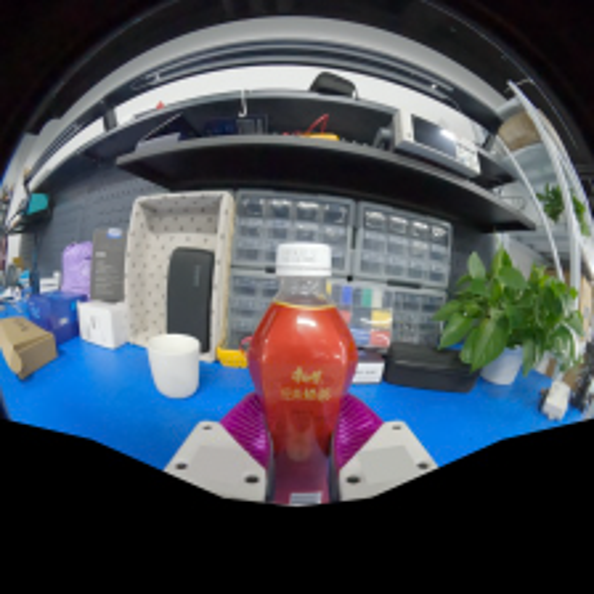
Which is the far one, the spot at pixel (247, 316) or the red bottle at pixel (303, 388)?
The spot at pixel (247, 316).
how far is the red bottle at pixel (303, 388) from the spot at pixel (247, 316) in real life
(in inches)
18.4 inches.
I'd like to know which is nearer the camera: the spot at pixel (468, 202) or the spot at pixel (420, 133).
The spot at pixel (420, 133).
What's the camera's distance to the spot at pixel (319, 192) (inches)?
25.8 inches.
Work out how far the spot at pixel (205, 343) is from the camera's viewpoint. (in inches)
17.9 inches.
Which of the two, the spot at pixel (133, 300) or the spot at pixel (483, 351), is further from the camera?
The spot at pixel (133, 300).
